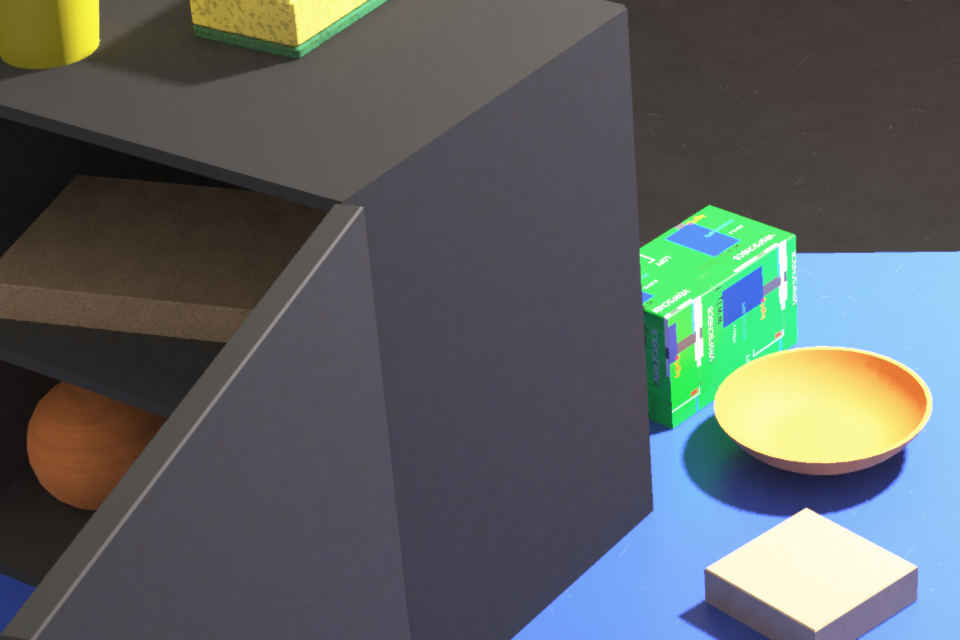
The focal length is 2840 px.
Question: how far between the box at x=152, y=257 and point x=171, y=594
Use cm.
Answer: 42

Question: Identify whichever of the bowl at x=823, y=409 and point x=213, y=131 lies farther from the camera.
Answer: bowl at x=823, y=409

Question: does the box at x=152, y=257 sit further than 270 centimetres away from the lens
Answer yes or no.
Answer: No.

Question: Distance of point x=18, y=388 from the lens in cm?
Answer: 162

